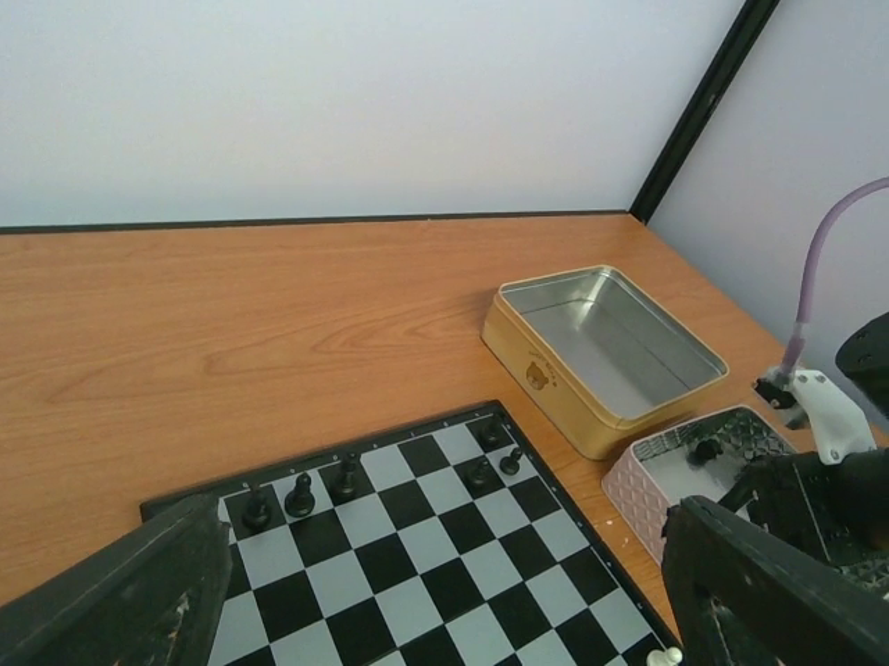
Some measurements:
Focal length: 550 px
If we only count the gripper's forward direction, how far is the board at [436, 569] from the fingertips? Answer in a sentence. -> Only counting the approach direction, the board at [436, 569] is forward of the fingertip plane by 180 millimeters.
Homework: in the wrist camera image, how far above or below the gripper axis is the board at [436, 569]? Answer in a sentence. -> In the tool frame, the board at [436, 569]'s up/down displacement from the approach line is 211 millimeters down.
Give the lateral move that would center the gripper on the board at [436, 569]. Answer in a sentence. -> The lateral shift required before the jaws line up with the board at [436, 569] is 6 millimeters to the left.
